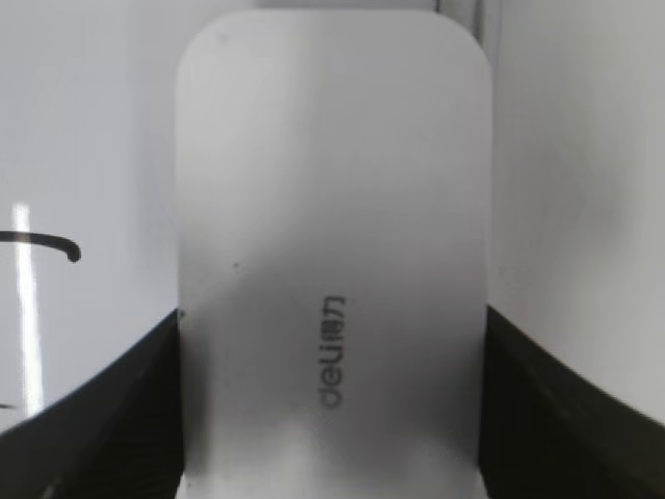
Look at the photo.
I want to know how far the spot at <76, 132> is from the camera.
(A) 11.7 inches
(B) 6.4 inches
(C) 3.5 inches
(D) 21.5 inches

B

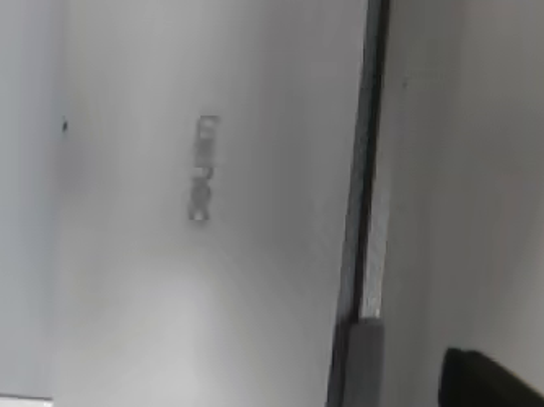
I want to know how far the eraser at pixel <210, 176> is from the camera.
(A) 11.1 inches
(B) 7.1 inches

B

